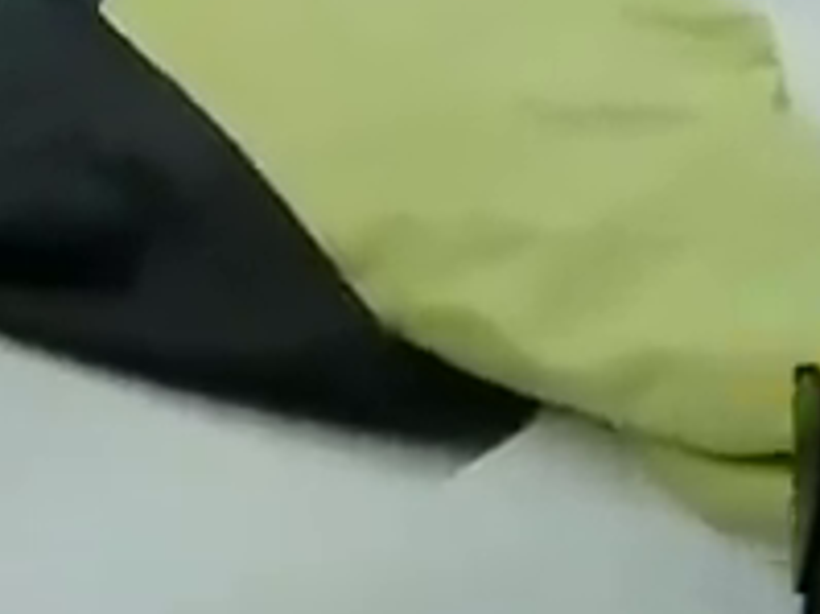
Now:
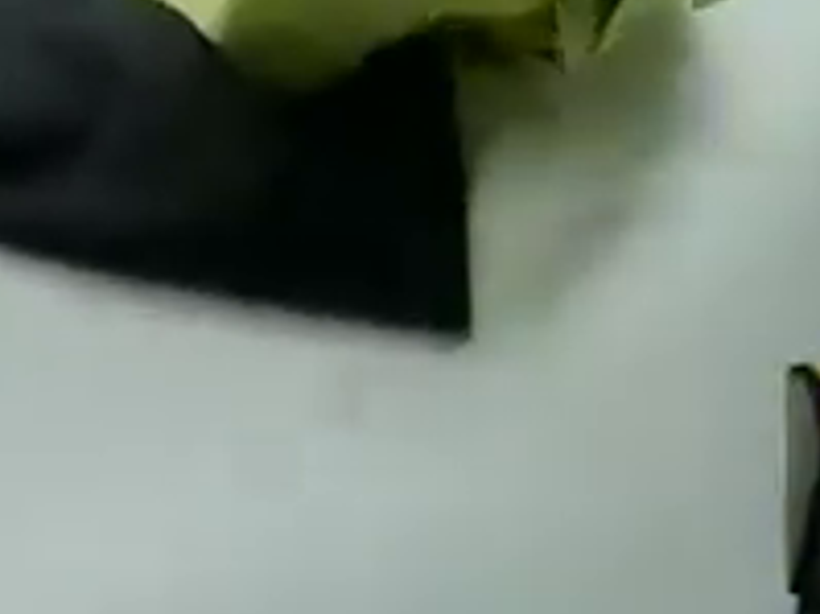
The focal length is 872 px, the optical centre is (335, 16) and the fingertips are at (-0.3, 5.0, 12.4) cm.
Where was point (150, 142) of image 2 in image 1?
[176, 206]
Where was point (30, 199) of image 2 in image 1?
[53, 280]
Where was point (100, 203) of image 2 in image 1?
[132, 283]
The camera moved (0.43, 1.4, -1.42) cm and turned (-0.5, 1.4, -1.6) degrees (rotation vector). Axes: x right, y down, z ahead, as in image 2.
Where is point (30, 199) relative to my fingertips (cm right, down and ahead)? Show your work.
Same point in image 1: (53, 280)
Lens distortion: large, but it mostly cancels out here
Without the rotation = (53, 280) rotated by (0.5, -1.4, 1.6) degrees = (23, 266)
Disparity in y = 266 - 199 = 67 px
Pixels from centre = 266 - 16 = 250 px
Depth = (focal length * move down - pixels from centre * move ahead) / disparity = (872 * 1.4 - 250 * (-1.42)) / 67 = (1220.8 - (-355)) / 67 = 1575.8 / 67 = 23.5 cm
Right of the camera ≈ -8.8 cm
Down from the camera ≈ 5.3 cm
From the fingertips = (right, down, depth) - fingertips = (-8.8, 5.3, 23.5) - (-0.3, 5.0, 12.4) = (-8.5, 0.3, 11.1) cm
Is that point where the fingertips would close? no
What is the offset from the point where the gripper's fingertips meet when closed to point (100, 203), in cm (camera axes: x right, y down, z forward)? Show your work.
Same point in image 1: (132, 283)
Lens distortion: large, but it mostly cancels out here
Without the rotation = (132, 283) rotated by (0.5, -1.4, 1.6) degrees = (103, 270)
Disparity in y = 270 - 203 = 67 px
Pixels from centre = 270 - 16 = 254 px
Depth = (focal length * move down - pixels from centre * move ahead) / disparity = (872 * 1.4 - 254 * (-1.42)) / 67 = (1220.8 - (-360.68)) / 67 = 1581.48 / 67 = 23.6 cm
Right of the camera ≈ -6.6 cm
Down from the camera ≈ 5.3 cm
From the fingertips = (right, down, depth) - fingertips = (-6.6, 5.3, 23.6) - (-0.3, 5.0, 12.4) = (-6.3, 0.3, 11.2) cm
Is that point where the fingertips would close? no
